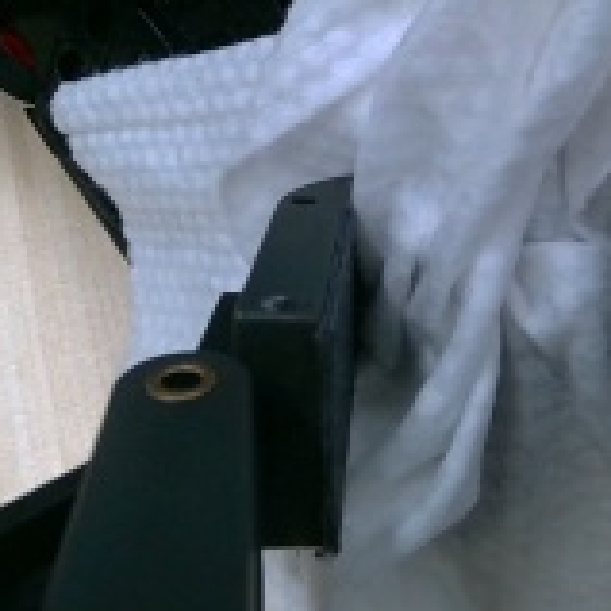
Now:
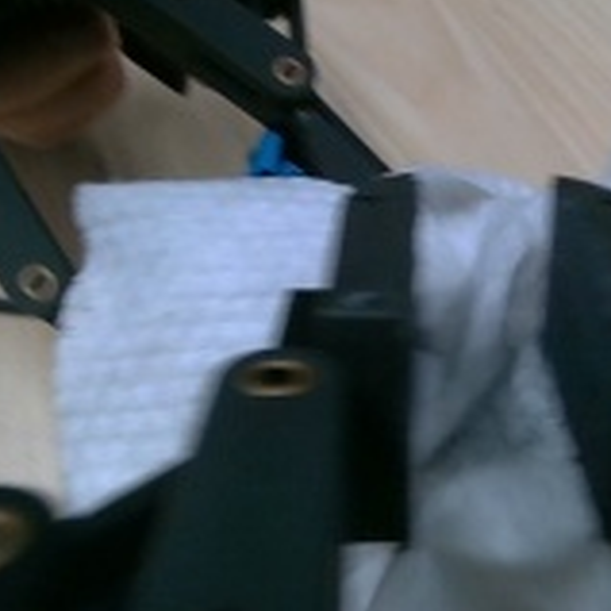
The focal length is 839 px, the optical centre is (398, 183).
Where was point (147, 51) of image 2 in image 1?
moved
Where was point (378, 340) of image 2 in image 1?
on the gripper
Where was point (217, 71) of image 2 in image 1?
moved
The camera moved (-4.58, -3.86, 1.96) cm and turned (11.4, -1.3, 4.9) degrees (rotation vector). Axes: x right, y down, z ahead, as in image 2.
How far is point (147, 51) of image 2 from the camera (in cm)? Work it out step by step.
In image 1: it moved, so can't triangulate
Estimated depth: about 18.6 cm
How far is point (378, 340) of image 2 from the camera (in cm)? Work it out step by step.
In image 1: it moves with the camera, so can't triangulate
Estimated depth: about 7.1 cm
